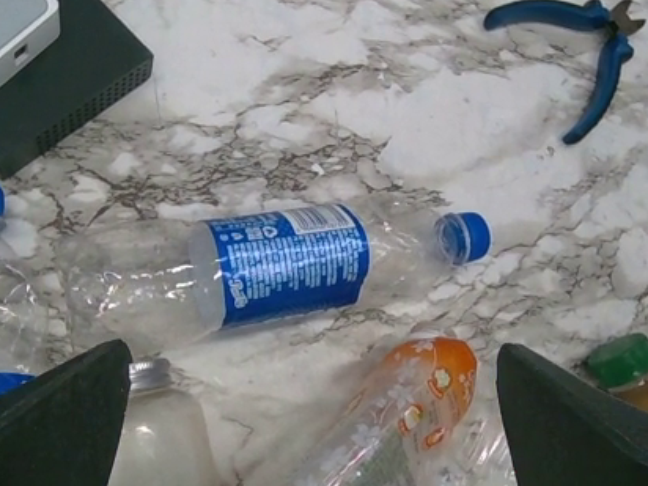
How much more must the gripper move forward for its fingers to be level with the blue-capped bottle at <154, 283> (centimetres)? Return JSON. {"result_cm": 11.2}
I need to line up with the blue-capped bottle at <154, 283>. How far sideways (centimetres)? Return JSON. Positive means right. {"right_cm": -8.4}
